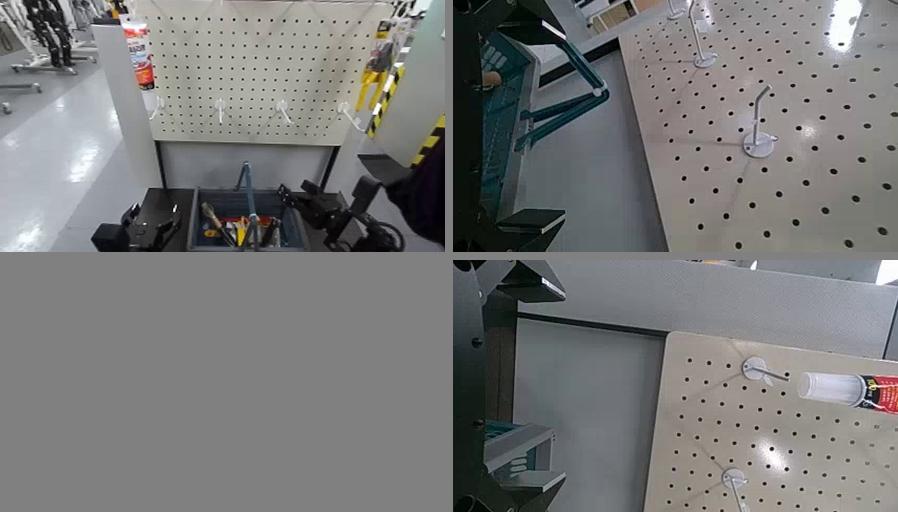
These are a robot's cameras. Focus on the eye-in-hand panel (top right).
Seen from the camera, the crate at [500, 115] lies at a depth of 30.3 cm.
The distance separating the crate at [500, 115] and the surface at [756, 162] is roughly 33.5 cm.
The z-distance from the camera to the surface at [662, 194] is 26.8 cm.
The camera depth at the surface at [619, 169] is 34.2 cm.
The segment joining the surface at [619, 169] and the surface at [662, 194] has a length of 10.3 cm.
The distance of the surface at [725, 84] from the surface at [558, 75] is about 41.3 cm.
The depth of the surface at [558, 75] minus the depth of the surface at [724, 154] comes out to 26.7 cm.
